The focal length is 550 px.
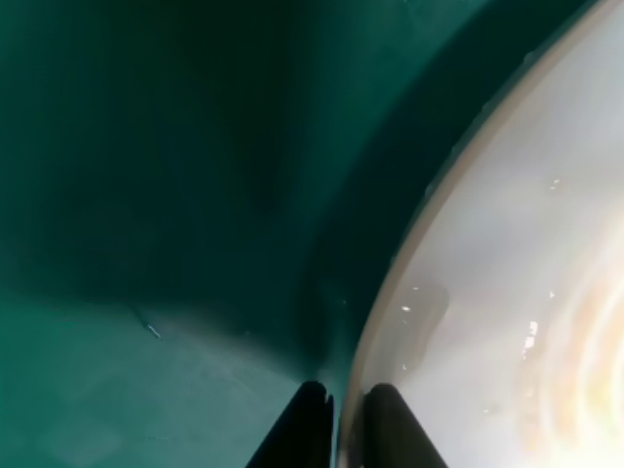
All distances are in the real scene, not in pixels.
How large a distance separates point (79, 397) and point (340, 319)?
0.159ft

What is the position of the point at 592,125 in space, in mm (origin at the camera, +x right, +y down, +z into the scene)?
(42, -16, 80)

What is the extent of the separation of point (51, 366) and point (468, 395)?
0.074 metres

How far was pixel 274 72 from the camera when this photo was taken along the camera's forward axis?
76 millimetres

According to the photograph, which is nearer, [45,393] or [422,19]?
[422,19]

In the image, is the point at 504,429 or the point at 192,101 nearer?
the point at 192,101

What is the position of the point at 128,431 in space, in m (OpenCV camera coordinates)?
(-0.034, 0.036, 0.106)

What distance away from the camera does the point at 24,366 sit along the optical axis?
0.097 meters

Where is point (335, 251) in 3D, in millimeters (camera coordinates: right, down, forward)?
(4, 3, 88)

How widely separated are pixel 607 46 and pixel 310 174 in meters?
0.046

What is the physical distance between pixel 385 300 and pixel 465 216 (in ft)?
0.063

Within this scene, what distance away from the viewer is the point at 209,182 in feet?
0.272

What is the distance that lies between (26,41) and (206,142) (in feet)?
0.085

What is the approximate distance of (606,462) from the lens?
0.371 feet

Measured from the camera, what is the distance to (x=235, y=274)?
9.1cm

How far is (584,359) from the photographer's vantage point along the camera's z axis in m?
0.099

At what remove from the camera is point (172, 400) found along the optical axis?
0.337 feet

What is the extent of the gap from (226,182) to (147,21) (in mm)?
24

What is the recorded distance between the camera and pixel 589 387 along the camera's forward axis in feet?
0.336

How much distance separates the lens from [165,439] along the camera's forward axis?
10.8cm

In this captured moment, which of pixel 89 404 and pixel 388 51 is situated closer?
pixel 388 51
